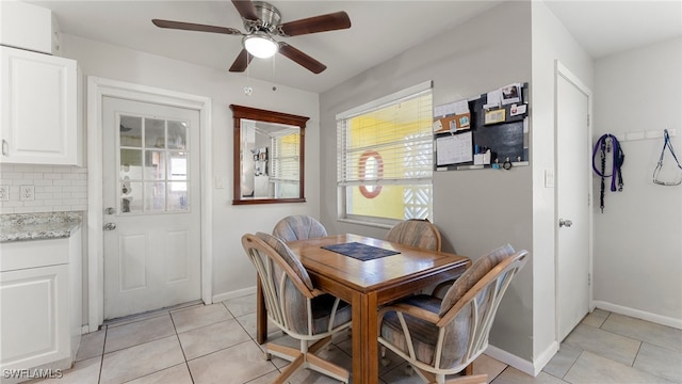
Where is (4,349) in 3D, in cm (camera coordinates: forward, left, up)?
(164, 196, -92)

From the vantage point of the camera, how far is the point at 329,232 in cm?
357

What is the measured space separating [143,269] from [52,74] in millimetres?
1710

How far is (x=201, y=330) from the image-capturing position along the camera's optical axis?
7.79ft

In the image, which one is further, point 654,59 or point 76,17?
point 654,59

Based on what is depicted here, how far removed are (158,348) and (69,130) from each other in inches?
67.1

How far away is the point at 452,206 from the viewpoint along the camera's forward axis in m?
2.20

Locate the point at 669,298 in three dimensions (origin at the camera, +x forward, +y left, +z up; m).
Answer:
(2.39, -2.79, -0.90)

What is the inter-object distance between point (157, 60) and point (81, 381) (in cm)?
257

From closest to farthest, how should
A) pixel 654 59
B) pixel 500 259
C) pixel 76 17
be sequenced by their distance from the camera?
pixel 500 259 → pixel 76 17 → pixel 654 59

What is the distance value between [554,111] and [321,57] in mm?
1962

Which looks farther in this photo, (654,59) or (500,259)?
(654,59)

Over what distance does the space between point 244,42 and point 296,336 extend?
187cm

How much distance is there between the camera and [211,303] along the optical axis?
2.91m

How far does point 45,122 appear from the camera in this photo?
6.34 feet

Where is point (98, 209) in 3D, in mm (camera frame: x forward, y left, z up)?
(2400, 2061, -150)

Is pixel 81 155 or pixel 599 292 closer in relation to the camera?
pixel 81 155

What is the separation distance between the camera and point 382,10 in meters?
1.98

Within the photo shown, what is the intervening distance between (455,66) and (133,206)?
10.0 ft

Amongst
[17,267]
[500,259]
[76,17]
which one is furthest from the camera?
[76,17]

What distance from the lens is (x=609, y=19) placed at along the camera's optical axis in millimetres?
2064

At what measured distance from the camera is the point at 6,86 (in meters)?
1.81

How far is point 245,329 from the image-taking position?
7.84ft
